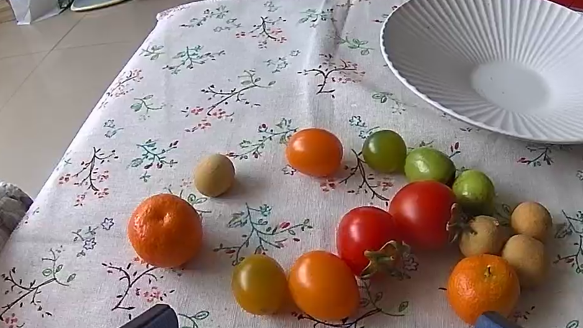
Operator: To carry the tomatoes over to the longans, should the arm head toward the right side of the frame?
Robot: yes
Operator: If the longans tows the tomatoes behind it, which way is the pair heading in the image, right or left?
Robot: right
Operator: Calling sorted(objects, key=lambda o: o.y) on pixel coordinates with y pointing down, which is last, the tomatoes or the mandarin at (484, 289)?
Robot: the mandarin
